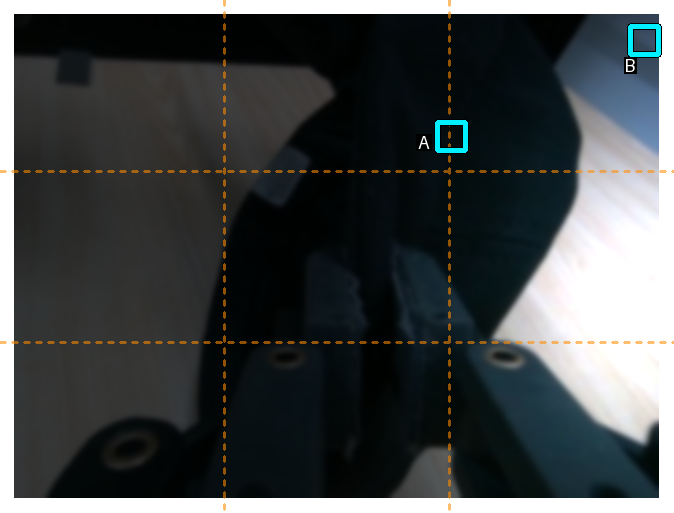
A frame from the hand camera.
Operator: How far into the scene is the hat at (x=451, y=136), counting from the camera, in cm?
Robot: 12.3 cm
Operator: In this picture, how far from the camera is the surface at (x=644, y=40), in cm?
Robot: 124.1 cm
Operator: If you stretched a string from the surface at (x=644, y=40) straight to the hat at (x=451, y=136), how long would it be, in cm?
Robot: 147.3 cm
